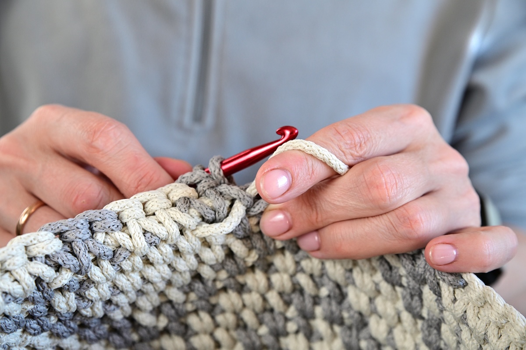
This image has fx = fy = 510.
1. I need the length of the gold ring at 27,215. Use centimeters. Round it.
2 centimeters
